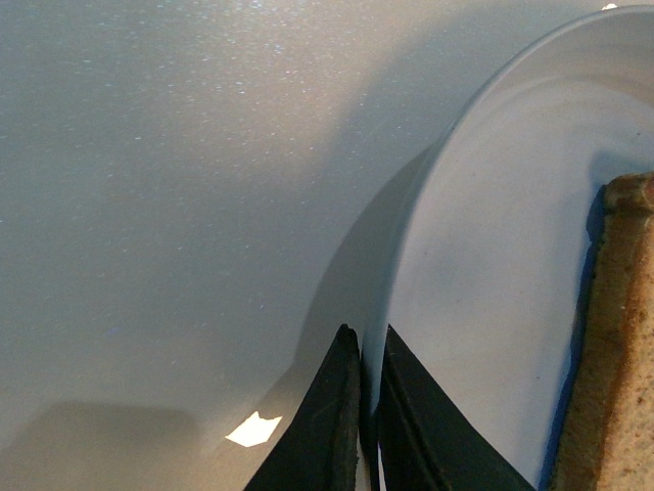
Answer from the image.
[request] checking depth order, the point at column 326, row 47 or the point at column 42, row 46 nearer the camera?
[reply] I'd say the point at column 42, row 46.
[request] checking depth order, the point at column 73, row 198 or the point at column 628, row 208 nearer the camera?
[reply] I'd say the point at column 73, row 198.
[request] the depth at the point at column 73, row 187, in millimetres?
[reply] Depth: 90 mm.
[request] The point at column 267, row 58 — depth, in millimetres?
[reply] 103 mm, roughly.
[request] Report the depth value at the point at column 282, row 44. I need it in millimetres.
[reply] 104 mm.
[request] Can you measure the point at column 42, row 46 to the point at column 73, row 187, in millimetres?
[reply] It comes to 30 mm.
